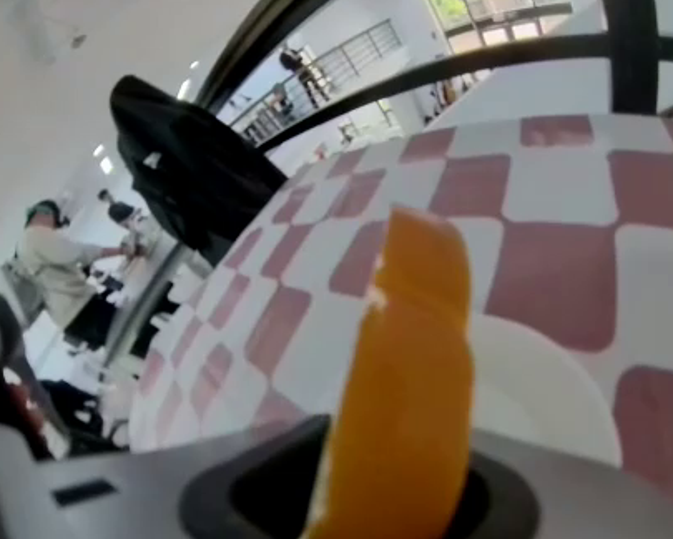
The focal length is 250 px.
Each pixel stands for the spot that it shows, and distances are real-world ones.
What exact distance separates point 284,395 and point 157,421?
0.26m

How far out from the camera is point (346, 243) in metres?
0.24

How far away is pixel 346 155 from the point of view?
386 mm

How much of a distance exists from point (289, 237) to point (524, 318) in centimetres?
27.5

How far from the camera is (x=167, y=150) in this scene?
16.07 inches

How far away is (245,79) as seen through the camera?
490mm

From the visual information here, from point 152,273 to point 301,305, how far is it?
0.96 m

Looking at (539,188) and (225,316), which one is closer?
(539,188)

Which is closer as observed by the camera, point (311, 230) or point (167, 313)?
point (311, 230)

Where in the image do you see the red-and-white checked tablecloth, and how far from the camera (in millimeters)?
[567,260], 113 millimeters

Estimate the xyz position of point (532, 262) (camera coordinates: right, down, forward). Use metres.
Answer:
(0.118, -0.007, 0.127)

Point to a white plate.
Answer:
[564,395]

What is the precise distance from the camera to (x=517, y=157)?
179 mm

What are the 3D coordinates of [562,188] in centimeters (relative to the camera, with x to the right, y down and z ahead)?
(16.0, -6.2, 13.8)

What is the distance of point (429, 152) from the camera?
0.26 m

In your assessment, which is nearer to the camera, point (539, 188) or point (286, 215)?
point (539, 188)

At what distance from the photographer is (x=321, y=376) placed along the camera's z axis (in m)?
0.17

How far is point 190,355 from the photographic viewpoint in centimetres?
31.3

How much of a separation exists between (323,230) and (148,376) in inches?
15.91
